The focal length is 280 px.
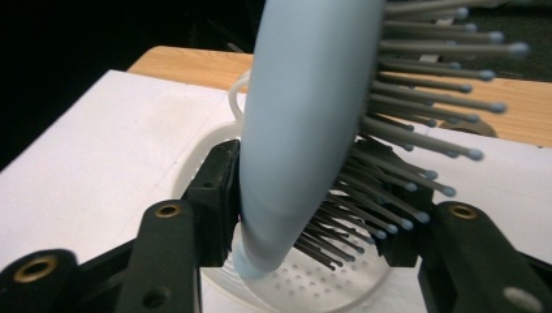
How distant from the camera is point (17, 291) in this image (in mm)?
51

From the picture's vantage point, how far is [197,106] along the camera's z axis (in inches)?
14.64

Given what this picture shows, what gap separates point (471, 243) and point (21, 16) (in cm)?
123.1

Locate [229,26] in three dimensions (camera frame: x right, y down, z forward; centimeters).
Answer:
(-23.7, -67.3, 146.8)

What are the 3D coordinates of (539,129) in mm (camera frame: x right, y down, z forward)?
(238, -24, 253)

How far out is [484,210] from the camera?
0.21 metres

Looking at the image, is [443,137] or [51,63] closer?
[443,137]

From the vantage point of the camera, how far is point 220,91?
377 mm

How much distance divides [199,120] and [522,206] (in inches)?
12.65

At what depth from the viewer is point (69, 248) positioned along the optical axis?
0.946 ft

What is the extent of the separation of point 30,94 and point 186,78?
2.664 ft

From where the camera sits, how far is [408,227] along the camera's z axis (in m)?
0.07

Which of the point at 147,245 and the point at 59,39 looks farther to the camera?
the point at 59,39

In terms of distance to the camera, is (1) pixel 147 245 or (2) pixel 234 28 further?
(2) pixel 234 28

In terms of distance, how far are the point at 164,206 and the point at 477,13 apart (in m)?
1.85

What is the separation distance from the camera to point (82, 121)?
42.2cm

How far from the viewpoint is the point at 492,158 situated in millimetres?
228
